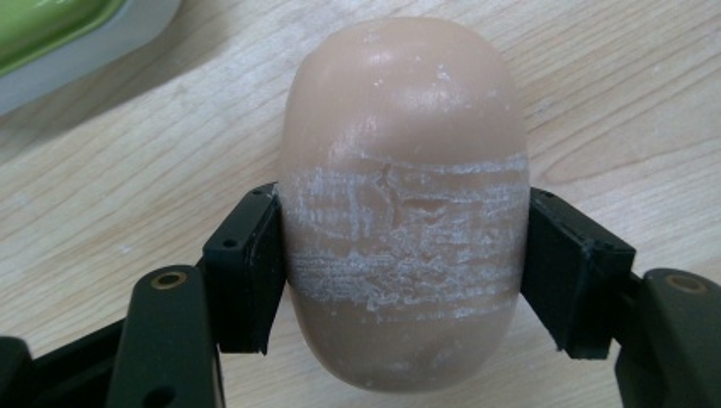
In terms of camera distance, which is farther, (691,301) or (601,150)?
(601,150)

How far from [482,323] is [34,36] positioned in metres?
0.109

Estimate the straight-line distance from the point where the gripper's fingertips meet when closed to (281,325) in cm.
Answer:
5.3

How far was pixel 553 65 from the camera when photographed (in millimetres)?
104

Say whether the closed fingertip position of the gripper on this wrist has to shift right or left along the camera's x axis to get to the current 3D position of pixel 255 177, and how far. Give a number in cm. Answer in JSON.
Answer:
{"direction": "left", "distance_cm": 4.3}

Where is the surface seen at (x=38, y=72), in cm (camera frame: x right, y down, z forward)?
(-7.5, -3.1, 8.6)

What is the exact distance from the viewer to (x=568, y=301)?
2.78 inches

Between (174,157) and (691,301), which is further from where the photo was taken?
(174,157)

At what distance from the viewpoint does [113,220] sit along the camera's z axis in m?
0.119

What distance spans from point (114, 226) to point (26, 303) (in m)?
0.046

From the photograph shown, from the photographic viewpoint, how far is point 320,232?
0.074 meters

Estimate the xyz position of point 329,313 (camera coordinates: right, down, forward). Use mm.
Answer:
(-6, 23, 78)

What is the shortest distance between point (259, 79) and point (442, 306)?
0.080 meters

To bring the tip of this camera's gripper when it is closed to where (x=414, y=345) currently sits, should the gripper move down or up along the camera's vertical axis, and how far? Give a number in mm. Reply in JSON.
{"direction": "down", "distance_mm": 23}

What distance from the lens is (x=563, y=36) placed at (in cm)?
10.2

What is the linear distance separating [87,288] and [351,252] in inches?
4.22

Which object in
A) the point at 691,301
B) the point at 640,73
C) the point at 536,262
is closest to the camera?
the point at 691,301

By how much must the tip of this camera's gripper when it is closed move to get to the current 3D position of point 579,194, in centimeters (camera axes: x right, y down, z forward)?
(5.7, -0.9, 0.0)

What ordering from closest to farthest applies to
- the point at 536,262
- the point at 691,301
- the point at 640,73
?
the point at 691,301, the point at 536,262, the point at 640,73

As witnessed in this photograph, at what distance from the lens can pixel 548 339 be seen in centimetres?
12.5

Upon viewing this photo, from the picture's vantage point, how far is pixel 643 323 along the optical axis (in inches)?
2.46

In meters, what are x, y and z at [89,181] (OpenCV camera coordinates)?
(-0.086, -0.007, 0.116)

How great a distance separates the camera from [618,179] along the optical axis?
0.111 metres

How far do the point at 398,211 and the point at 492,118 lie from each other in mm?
26

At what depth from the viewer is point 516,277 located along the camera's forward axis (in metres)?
0.078

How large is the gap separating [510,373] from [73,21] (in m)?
0.157
